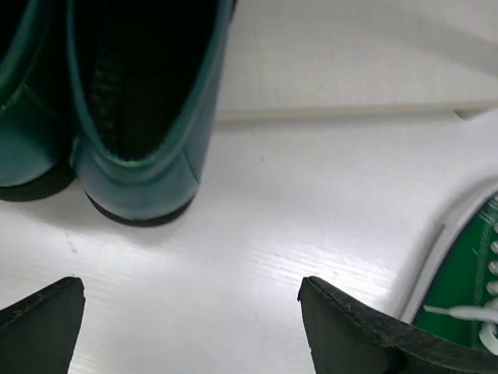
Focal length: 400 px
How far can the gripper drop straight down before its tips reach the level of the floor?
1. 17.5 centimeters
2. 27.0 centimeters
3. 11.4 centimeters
1.
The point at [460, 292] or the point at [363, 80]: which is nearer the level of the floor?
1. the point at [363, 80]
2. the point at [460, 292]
2.
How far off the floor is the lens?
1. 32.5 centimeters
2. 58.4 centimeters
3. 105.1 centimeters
1.
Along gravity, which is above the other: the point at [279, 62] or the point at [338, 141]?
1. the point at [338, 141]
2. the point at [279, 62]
2.
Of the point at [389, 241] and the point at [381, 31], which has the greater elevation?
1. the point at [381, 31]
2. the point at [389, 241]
1.
